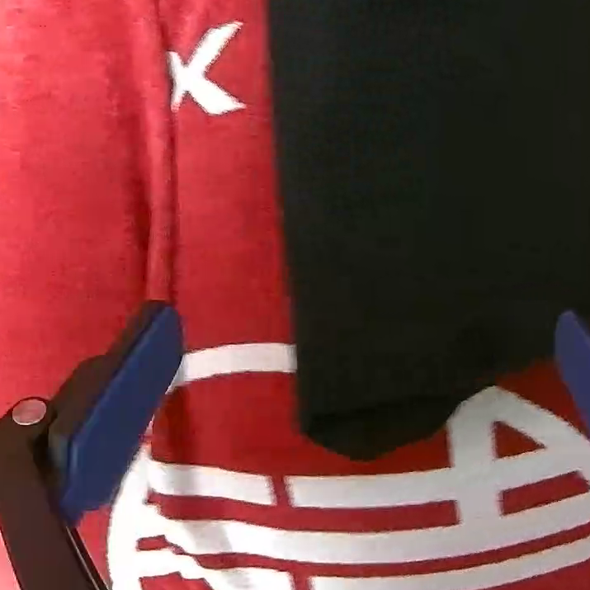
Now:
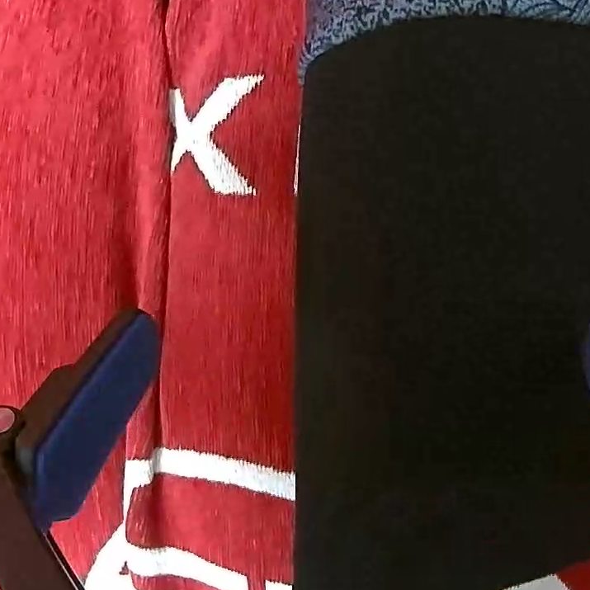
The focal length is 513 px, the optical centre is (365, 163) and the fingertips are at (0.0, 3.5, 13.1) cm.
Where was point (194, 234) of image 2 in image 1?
[197, 154]
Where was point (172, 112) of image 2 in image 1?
[171, 67]
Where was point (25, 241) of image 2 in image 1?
[52, 181]
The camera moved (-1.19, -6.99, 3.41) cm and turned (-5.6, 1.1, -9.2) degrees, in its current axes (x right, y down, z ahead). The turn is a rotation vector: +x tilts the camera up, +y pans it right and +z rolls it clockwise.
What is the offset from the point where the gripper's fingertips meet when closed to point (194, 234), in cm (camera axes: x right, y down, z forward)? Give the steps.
Same point in image 1: (197, 154)
Lens distortion: small
Corrected for the turn = (197, 154) rotated by (5.6, -1.1, 9.2) degrees = (192, 76)
Shift in y = 76 - 234 = -158 px
Pixels from centre = 76 - 163 = -87 px
Depth = (focal length * move down - pixels from centre * move ahead) / shift = (513 * (-6.99) - (-87) * 3.41) / (-158) = (-3585.87 - (-296.67)) / (-158) = -3289.2 / (-158) = 20.8 cm
Right of the camera ~ -7.3 cm
Down from the camera ~ 3.0 cm
From the fingertips = (right, down, depth) - fingertips = (-7.3, 3.0, 20.8) - (0.0, 3.5, 13.1) = (-7.3, -0.5, 7.7) cm
Would the fingertips close on that exact spot? no
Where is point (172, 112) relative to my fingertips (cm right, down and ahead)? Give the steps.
Same point in image 1: (171, 67)
Lens distortion: significant, but it mostly cancels in the depth
Corrected for the turn = (171, 67) rotated by (5.6, -1.1, 9.2) degrees = (177, -19)
Shift in y = -19 - 112 = -131 px
Pixels from centre = -19 - 163 = -182 px
Depth = (focal length * move down - pixels from centre * move ahead) / shift = (513 * (-6.99) - (-182) * 3.41) / (-131) = (-3585.87 - (-620.62)) / (-131) = -2965.25 / (-131) = 22.6 cm
Right of the camera ~ -9.0 cm
Down from the camera ~ -2.4 cm
From the fingertips = (right, down, depth) - fingertips = (-9.0, -2.4, 22.6) - (0.0, 3.5, 13.1) = (-9.0, -5.9, 9.5) cm
Would the fingertips close on that exact spot? no
